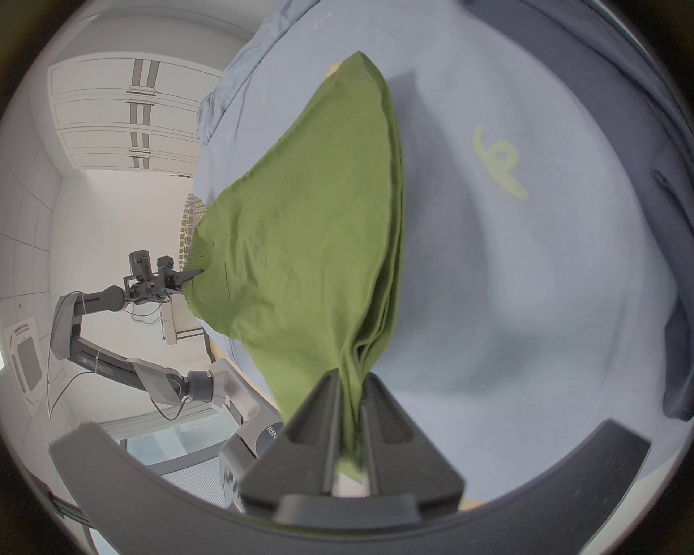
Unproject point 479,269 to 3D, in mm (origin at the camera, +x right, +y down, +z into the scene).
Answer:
(74, -5, 91)

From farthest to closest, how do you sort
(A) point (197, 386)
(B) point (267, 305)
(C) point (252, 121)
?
(A) point (197, 386) → (C) point (252, 121) → (B) point (267, 305)

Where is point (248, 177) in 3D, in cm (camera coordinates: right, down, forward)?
(-13.3, -13.6, 21.7)

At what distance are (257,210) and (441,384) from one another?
0.251m

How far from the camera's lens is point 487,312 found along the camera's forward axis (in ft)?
0.290

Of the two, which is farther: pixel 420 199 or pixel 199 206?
pixel 199 206

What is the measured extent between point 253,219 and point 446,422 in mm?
278

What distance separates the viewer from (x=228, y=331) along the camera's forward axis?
0.865 feet

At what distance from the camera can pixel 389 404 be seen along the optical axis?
2.52 inches

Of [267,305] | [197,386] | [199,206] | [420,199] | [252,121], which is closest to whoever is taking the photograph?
[420,199]

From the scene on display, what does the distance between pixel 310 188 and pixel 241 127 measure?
41.1 cm

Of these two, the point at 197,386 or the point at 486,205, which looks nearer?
the point at 486,205

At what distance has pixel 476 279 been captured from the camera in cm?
9.2

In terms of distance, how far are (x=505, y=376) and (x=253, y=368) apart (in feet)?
1.165

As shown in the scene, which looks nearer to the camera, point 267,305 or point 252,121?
point 267,305

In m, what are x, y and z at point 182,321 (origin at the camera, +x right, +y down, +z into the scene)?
(-2.671, 0.710, 2.385)

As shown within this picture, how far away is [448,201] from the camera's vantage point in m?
0.100

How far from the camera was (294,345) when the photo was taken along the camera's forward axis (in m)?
0.174

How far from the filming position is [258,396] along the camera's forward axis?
1.050 ft

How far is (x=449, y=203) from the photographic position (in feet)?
0.325

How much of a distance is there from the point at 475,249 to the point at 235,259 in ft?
0.927

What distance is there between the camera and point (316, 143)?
0.143 metres

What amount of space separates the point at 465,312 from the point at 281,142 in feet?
0.751
